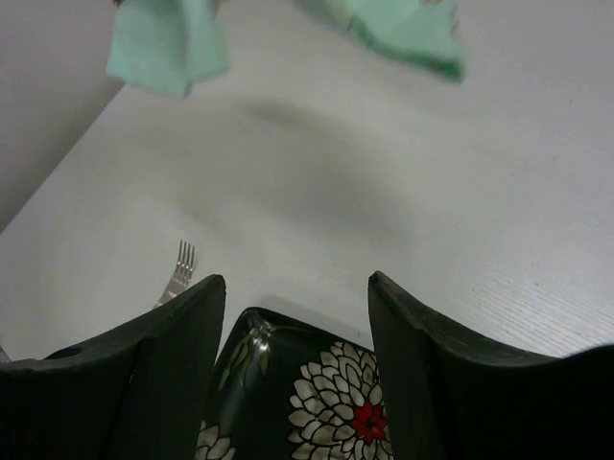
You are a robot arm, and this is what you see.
Looking at a transparency of this image from the side where it reads correctly, is the fork at (179, 280) to the left or right?
Answer:
Left
To place a caption next to the fork at (179, 280) inside the gap between the fork at (179, 280) and the gripper, should it sit to the left or right of the fork at (179, 280)?
Answer:
Right
